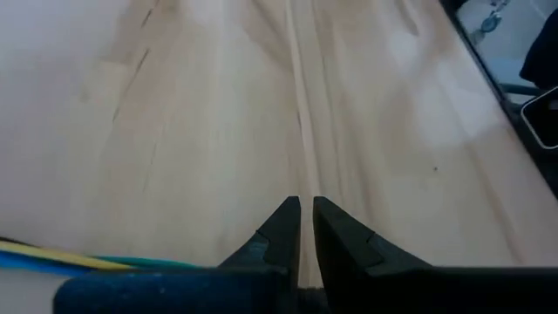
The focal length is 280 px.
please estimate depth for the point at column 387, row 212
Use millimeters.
154
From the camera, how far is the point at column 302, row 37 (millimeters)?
208
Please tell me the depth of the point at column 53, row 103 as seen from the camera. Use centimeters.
12.4
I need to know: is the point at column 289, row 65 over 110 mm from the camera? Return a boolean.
true
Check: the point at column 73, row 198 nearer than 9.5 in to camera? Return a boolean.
true
